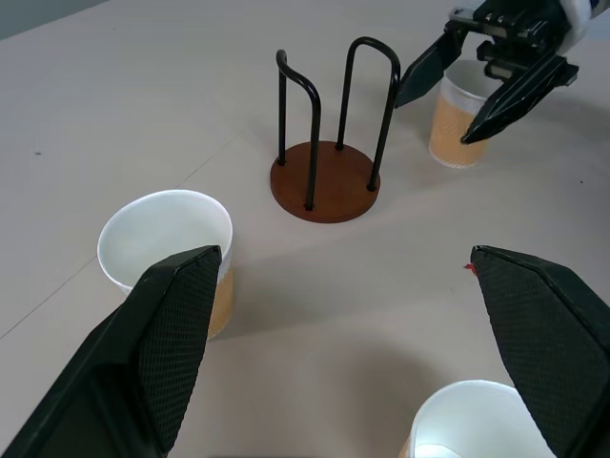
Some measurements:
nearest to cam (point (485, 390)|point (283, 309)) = point (485, 390)
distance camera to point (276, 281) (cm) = 30
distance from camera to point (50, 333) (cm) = 27
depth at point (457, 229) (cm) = 33
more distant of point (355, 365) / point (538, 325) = point (355, 365)
